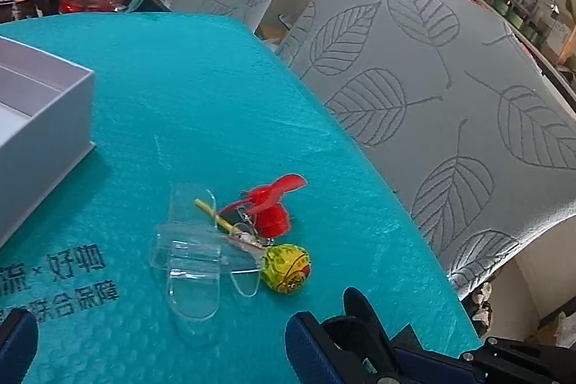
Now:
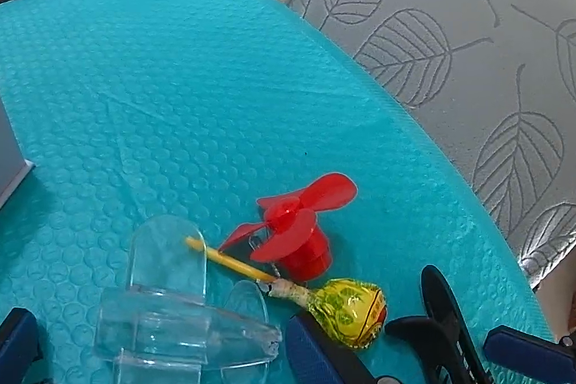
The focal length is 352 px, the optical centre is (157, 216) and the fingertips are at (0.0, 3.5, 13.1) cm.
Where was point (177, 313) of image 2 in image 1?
[199, 242]
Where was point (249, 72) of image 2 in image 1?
[246, 104]
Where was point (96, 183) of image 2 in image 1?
[140, 163]
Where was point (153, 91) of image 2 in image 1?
[178, 107]
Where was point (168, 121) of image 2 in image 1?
[189, 129]
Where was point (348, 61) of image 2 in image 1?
[320, 106]
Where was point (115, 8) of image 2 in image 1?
[153, 40]
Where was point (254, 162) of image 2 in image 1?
[245, 164]
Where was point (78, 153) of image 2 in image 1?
[127, 142]
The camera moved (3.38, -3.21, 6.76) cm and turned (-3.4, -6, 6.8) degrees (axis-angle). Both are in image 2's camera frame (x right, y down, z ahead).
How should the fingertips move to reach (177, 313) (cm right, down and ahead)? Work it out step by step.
In image 1: (199, 242)
Lens distortion: small
Corrected for the turn = (199, 242) rotated by (3.4, 6, -6.8) degrees = (238, 214)
Shift in y = 214 − 313 = -99 px
Pixels from centre = 214 − 216 = -2 px
Depth = (focal length × move down − pixels from centre × move ahead) ÷ shift = (352 × (-3.21) − (-2) × 6.76) ÷ (-99) = (-1129.92 − (-13.52)) ÷ (-99) = -1116.4 ÷ (-99) = 11.3 cm
Right of the camera = (x − centre x) × depth ÷ focal length = (177 − 157) × 11.3 ÷ 352 = 0.6 cm
Down from the camera = (y − centre y) × depth ÷ focal length = (313 − 216) × 11.3 ÷ 352 = 3.1 cm
From the fingertips = (right, down, depth) − fingertips = (0.6, 3.1, 11.3) − (0.0, 3.5, 13.1) = (0.6, -0.4, -1.8) cm
If I closed now, would that point be between the fingertips? yes
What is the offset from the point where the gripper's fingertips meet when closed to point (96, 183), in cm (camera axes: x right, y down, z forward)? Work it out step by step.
In image 1: (140, 163)
Lens distortion: small
Corrected for the turn = (140, 163) rotated by (3.4, 6, -6.8) degrees = (169, 142)
Shift in x = 169 − 96 = 73 px
Pixels from centre = 169 − 157 = 12 px
Depth = (focal length × move right − pixels from centre × move ahead) ÷ shift = (352 × 3.38 − 12 × 6.76) ÷ 73 = (1189.76 − 81.12) ÷ 73 = 1108.64 ÷ 73 = 15.2 cm
Right of the camera = (x − centre x) × depth ÷ focal length = (96 − 157) × 15.2 ÷ 352 = -2.6 cm
Down from the camera = (y − centre y) × depth ÷ focal length = (183 − 216) × 15.2 ÷ 352 = -1.4 cm
From the fingertips = (right, down, depth) − fingertips = (-2.6, -1.4, 15.2) − (0.0, 3.5, 13.1) = (-2.6, -4.9, 2.1) cm
If I closed now, would that point be between the fingertips? no
